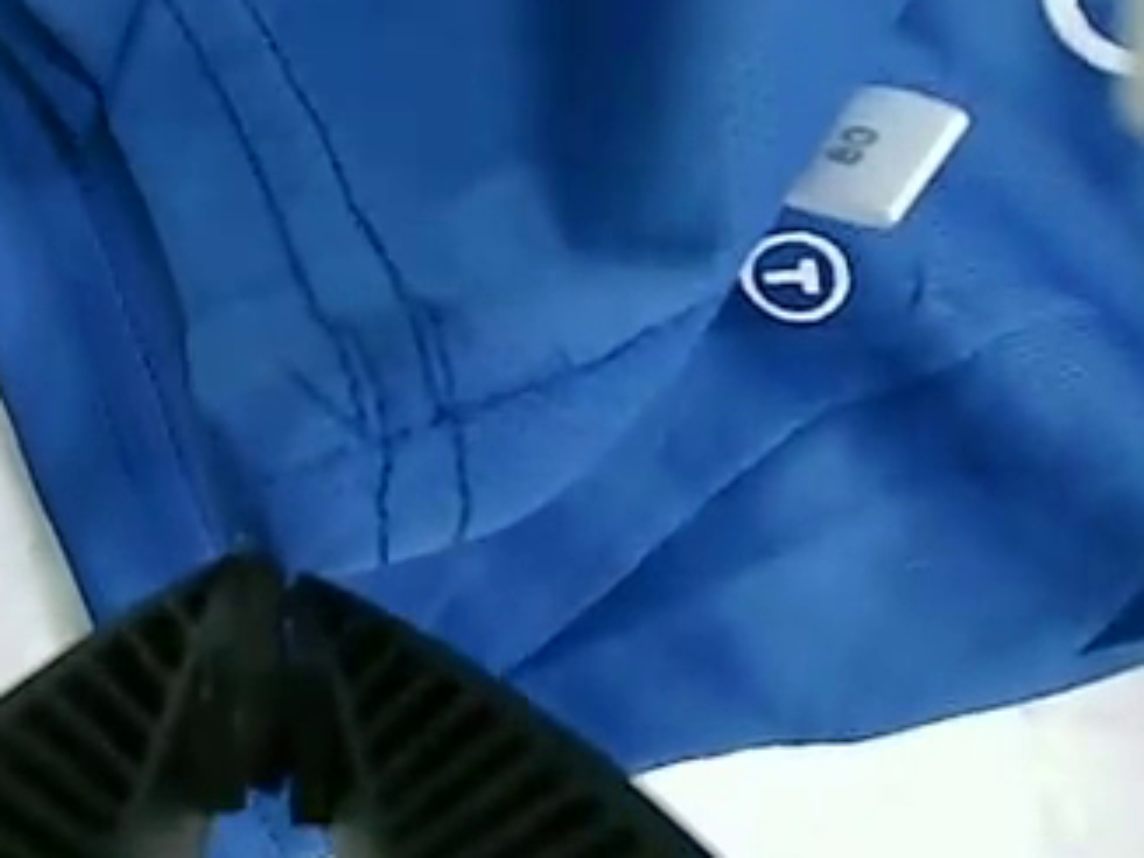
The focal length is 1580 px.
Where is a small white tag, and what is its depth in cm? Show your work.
Pixel: (893, 141)
Edges: (840, 218), (922, 95)
Span in the image = sqrt((922 - 840)^2 + (218 - 95)^2) = 148 px
Actual span: about 1.7 cm
Distance from the camera = focal length * actual span / span in the image = 1580 * 1.7 / 148 = 18.1 cm
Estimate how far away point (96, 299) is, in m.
0.20
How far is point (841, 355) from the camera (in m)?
0.20
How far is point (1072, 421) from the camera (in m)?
0.20
